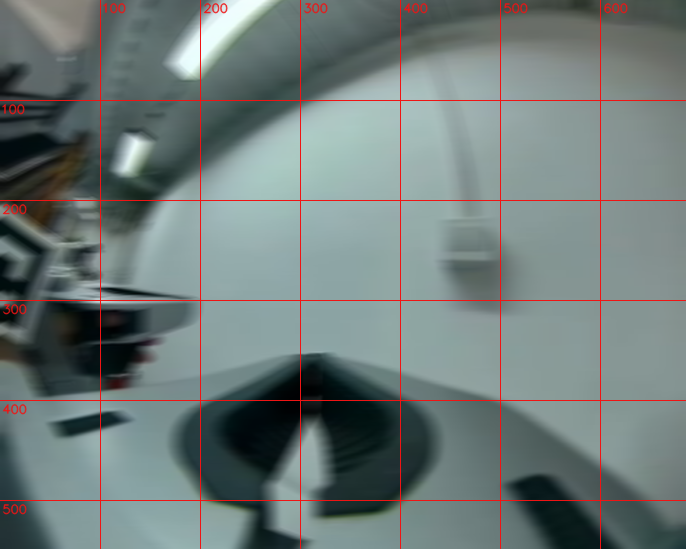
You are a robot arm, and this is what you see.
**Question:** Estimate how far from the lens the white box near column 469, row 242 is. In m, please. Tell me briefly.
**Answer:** Roughly 0.348 m from the viewpoint.

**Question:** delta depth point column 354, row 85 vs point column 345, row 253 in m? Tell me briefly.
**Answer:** 0.199 m behind.

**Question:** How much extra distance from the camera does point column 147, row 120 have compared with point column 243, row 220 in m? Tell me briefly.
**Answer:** Point column 147, row 120 is 0.455 m farther back.

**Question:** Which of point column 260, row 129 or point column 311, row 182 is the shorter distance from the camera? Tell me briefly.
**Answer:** I'd say point column 311, row 182.

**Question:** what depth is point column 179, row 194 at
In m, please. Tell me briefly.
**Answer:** 1.572 m or so.

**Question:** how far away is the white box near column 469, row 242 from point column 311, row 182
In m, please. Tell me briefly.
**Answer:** ~0.516 m

